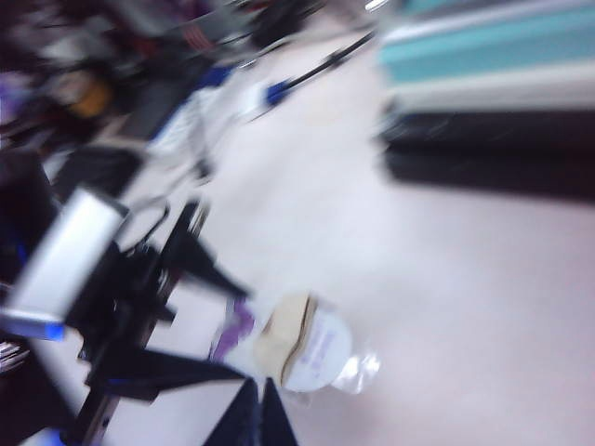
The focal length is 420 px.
### Any idea how far the surface at (546, 155) is from the spot @ (284, 339)?
18.6 cm.

### Estimate how far from the lens the surface at (353, 45) is.
51.6 cm.

### Range to the spot @ (284, 339)?
21.6 cm.

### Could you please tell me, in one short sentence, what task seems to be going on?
A gripper seems to be reaching for a small item on a pale surface.

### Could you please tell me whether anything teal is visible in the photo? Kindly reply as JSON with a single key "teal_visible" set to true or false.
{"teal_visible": true}

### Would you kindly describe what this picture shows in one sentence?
A blurry, tilted view shows dark gripper fingers near a small round white and tan item on a pale surface, with a teal, white and black object or stack at the upper right and dark clutter at the upper left.

### what is distance of the surface at (503, 103) to the camera
26.3 cm.

